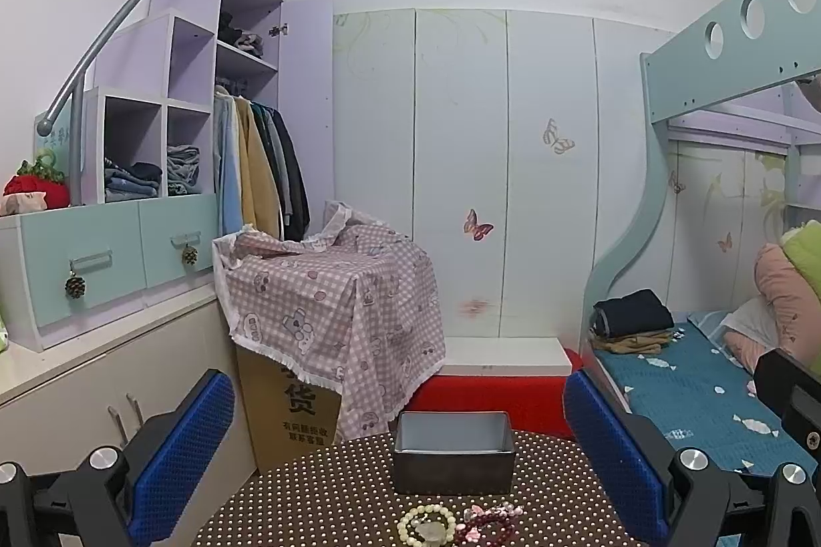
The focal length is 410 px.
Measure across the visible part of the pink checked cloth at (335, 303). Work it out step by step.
Actual size ≈ 78.1 cm
Opposite edges: (259, 231), (421, 384)
Size in the image = √((421 − 259)² + (384 − 231)²) = 223 px
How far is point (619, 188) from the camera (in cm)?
160.3
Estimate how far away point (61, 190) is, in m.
0.734
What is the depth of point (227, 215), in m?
1.299
